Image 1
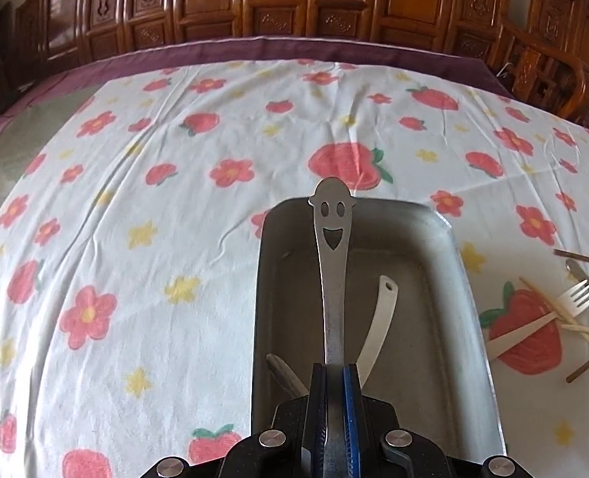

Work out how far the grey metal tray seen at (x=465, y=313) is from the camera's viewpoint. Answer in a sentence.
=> The depth at the grey metal tray seen at (x=465, y=313) is 17.2 centimeters.
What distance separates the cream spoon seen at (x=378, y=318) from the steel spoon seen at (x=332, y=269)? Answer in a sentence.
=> The distance of the cream spoon seen at (x=378, y=318) from the steel spoon seen at (x=332, y=269) is about 8.9 centimeters.
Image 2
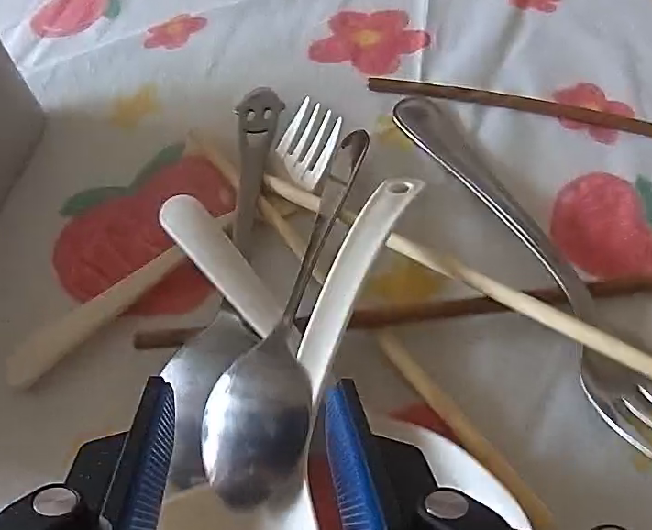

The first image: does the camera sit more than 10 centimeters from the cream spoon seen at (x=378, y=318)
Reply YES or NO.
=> YES
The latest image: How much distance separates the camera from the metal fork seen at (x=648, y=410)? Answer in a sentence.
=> The camera sees the metal fork seen at (x=648, y=410) at a depth of 14.6 centimeters.
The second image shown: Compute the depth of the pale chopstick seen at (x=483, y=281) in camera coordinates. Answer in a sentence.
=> The estimated depth of the pale chopstick seen at (x=483, y=281) from the camera is 16.9 centimeters.
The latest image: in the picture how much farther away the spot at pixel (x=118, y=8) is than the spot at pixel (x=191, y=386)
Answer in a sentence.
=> Relative to the camera, the spot at pixel (x=118, y=8) is deeper than the spot at pixel (x=191, y=386) by 15.8 centimeters.
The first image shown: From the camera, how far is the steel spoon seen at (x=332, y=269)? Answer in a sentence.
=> Measured from the camera, the steel spoon seen at (x=332, y=269) is 14.1 centimeters away.
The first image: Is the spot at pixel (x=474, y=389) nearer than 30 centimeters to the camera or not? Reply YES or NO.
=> YES
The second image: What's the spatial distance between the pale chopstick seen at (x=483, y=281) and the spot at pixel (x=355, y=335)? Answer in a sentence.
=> The vector from the pale chopstick seen at (x=483, y=281) to the spot at pixel (x=355, y=335) has a length of 4.3 centimeters.
